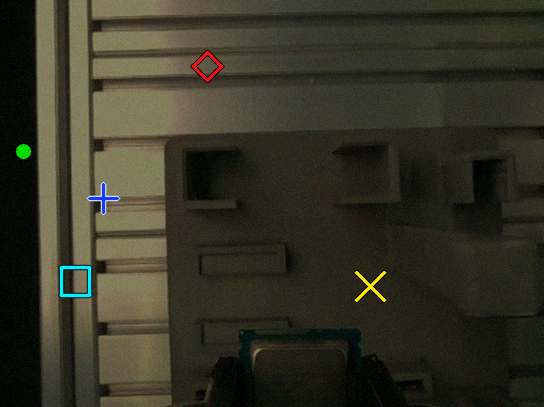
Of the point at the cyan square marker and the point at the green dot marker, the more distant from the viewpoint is the point at the green dot marker.
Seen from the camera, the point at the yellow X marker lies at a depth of 32.1 cm.
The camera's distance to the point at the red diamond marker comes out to 32.5 cm.
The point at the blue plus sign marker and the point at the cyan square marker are 5.6 cm apart.
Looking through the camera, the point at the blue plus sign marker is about 32.4 cm away.
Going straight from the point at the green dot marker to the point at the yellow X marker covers 107.3 cm.
